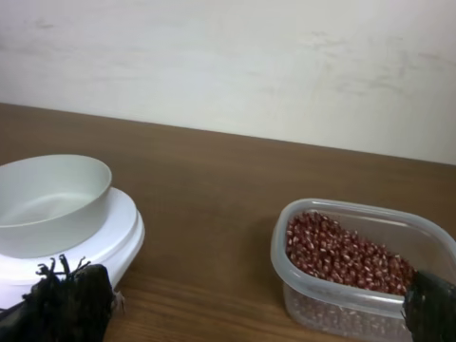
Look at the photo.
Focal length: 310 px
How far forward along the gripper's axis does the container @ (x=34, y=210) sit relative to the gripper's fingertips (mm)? 196 mm
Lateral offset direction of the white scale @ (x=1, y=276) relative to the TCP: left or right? left
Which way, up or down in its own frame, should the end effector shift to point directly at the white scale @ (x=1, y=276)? down
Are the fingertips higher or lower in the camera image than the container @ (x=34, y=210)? lower
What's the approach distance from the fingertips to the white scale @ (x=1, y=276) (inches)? 4.6 in
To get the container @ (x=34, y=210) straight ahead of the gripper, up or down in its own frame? down
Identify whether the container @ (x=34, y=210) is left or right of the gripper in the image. left
